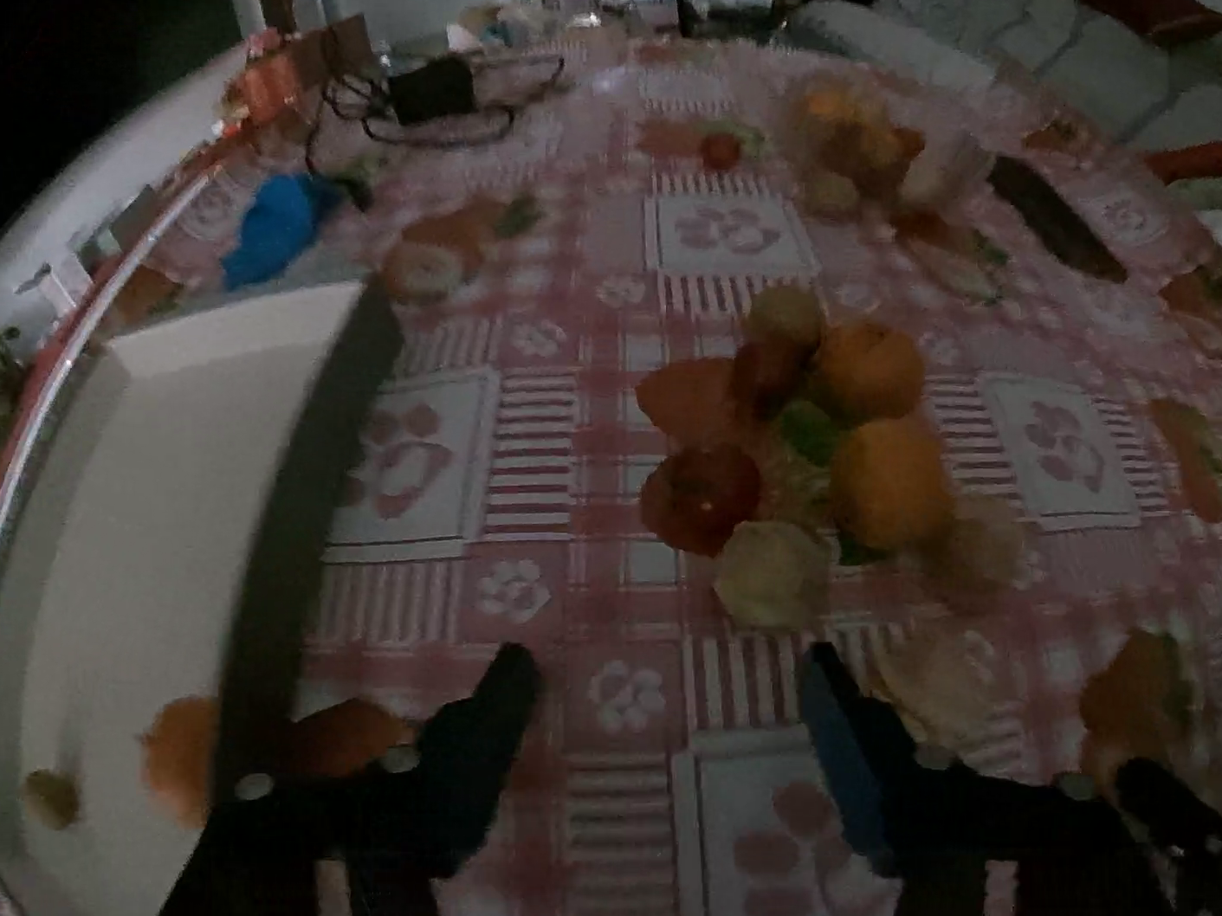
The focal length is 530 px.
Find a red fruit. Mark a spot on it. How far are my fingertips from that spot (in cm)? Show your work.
Where the fingertips would meet: at (663, 658), depth ≈ 13.1 cm
Red fruit: at (699, 496), depth ≈ 13.9 cm
Ahead = object depth - fingertip depth = 13.9 - 13.1 = 0.8 cm
Right of the fingertips ≈ 0.9 cm
Down from the fingertips ≈ -4.1 cm
Distance = sqrt(ahead^2 + right^2 + down^2) = sqrt(0.8^2 + 0.9^2 + (-4.1)^2) = 4.3 cm
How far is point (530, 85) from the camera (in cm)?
33.1
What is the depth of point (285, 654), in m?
0.117
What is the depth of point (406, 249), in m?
0.210
